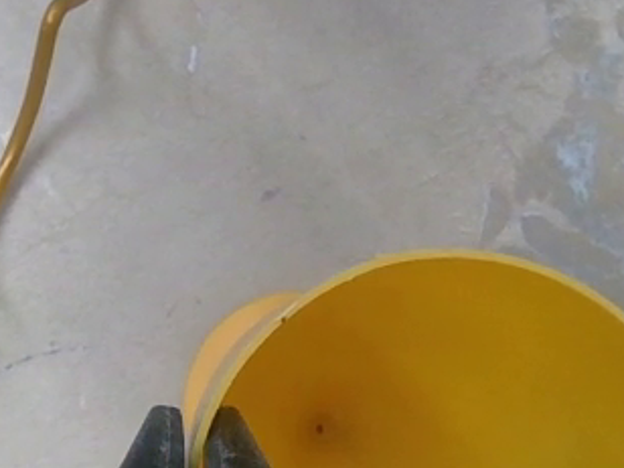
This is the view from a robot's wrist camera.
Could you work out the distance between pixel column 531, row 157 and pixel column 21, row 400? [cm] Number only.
19.6

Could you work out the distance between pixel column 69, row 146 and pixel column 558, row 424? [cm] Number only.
19.8

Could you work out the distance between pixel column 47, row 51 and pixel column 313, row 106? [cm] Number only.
9.3

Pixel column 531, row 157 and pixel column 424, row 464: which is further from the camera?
pixel column 531, row 157

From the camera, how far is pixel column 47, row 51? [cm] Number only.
29.9

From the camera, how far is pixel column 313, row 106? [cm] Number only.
31.3

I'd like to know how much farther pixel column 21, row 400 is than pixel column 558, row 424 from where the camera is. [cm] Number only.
12.5

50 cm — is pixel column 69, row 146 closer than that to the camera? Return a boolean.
True

